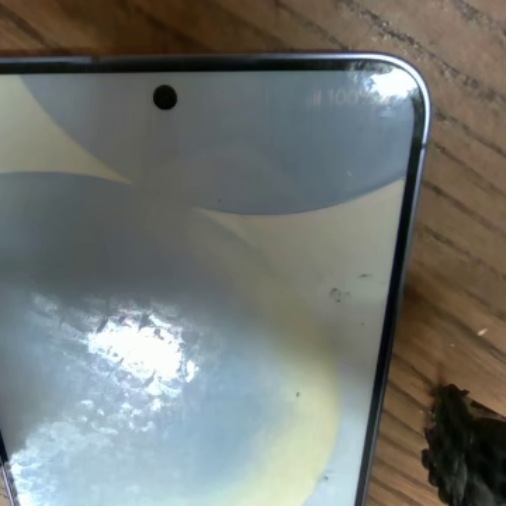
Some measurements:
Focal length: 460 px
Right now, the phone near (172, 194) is 0.048 m from the gripper tips.
